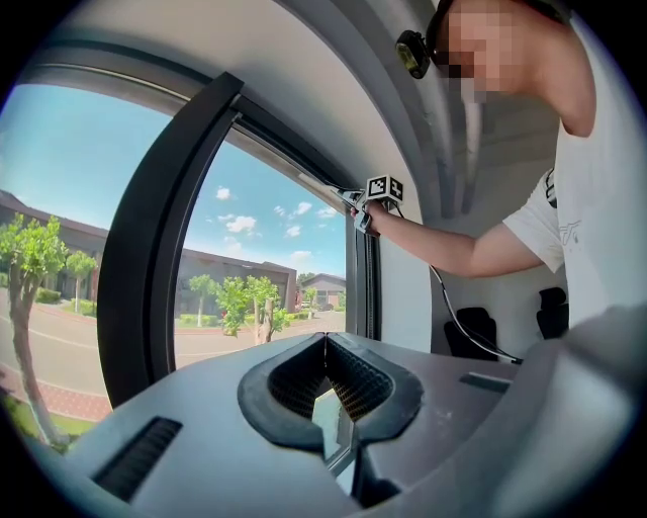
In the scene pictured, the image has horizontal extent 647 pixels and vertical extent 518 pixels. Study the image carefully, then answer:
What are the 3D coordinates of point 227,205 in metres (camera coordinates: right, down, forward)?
(-0.269, -0.146, 0.366)

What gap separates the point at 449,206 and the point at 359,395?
1856mm

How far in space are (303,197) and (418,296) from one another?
0.703 m

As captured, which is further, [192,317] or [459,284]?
[459,284]

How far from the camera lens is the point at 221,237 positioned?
1.158ft

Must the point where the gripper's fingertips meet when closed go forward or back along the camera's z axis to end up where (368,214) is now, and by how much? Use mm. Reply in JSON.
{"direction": "forward", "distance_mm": 304}

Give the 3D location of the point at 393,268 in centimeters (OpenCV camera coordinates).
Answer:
(36.4, 5.2, 78.4)

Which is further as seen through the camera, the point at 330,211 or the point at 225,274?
the point at 330,211

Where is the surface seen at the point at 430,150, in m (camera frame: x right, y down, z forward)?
(0.655, -0.686, 0.732)

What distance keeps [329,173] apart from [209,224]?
486mm

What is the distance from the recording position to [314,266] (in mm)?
634

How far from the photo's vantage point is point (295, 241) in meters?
0.559

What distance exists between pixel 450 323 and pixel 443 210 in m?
1.151

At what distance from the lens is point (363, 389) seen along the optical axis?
0.066 meters

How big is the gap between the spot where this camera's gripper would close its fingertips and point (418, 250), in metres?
0.336

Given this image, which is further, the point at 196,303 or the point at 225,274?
the point at 225,274

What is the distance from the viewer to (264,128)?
371 mm

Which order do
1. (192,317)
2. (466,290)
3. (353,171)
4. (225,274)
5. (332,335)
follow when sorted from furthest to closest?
(466,290)
(353,171)
(225,274)
(192,317)
(332,335)

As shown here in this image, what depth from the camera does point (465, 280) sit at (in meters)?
1.213

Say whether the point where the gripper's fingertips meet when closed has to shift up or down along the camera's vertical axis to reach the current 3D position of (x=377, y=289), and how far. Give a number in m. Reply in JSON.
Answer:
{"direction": "down", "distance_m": 0.116}

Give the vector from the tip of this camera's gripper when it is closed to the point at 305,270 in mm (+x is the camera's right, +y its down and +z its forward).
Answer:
(-87, -8, 481)

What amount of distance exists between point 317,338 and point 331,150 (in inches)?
28.84

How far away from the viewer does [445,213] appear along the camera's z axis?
1423mm

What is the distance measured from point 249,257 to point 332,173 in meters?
0.476

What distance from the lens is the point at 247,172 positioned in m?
0.409

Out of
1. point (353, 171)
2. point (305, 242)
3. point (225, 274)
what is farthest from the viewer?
point (353, 171)

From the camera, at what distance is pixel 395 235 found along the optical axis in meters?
0.377
